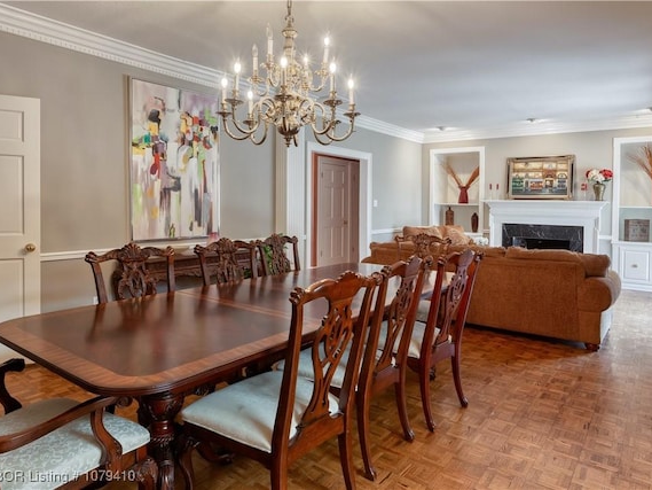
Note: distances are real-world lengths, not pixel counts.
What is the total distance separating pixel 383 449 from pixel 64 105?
3284 millimetres

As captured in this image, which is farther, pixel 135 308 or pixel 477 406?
pixel 477 406

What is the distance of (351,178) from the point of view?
7599 mm

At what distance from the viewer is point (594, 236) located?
6787 mm

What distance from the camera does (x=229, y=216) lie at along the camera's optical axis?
4.82 meters

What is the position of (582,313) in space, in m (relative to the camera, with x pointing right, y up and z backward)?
(2.08, -0.56, -3.87)

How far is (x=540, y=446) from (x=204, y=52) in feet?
12.2

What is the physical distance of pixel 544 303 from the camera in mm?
4046

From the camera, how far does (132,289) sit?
8.43 feet

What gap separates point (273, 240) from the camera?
339 centimetres

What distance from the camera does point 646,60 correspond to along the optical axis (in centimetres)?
406

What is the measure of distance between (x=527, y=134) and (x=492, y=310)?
4178mm

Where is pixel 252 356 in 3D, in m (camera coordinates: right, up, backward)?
(-0.24, -0.37, -1.58)

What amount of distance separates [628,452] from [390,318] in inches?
52.6

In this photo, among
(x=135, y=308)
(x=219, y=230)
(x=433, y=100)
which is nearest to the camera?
(x=135, y=308)

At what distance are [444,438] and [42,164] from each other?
10.7ft

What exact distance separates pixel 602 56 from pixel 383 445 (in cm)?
366

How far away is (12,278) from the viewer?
10.9 feet

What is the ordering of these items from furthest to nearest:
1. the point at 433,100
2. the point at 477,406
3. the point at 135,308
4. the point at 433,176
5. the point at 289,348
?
the point at 433,176 → the point at 433,100 → the point at 477,406 → the point at 135,308 → the point at 289,348

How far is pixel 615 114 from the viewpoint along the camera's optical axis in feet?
20.6

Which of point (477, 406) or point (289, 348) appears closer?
point (289, 348)

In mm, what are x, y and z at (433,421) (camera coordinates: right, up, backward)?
(577, -945, -2559)
